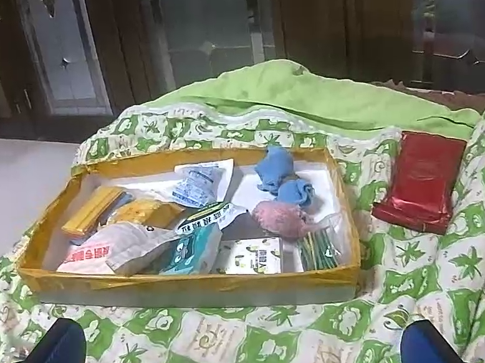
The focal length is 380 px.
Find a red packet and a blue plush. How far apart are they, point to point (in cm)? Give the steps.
Red packet: at (427, 164), depth ≈ 37.6 cm
Blue plush: at (274, 167), depth ≈ 38.7 cm
Difference in the image plane ≈ 16.6 cm
Depth difference = 38.7 - 37.6 = 1.1 cm
Straight-line distance = sqrt(difference in the image plane^2 + depth difference^2) = sqrt(16.6^2 + 1.1^2) = 16.6 cm
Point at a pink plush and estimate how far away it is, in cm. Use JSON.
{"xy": [285, 220], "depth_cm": 33.6}
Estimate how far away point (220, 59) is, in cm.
125.6
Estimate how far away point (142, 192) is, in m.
0.441
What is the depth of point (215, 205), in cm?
36.3
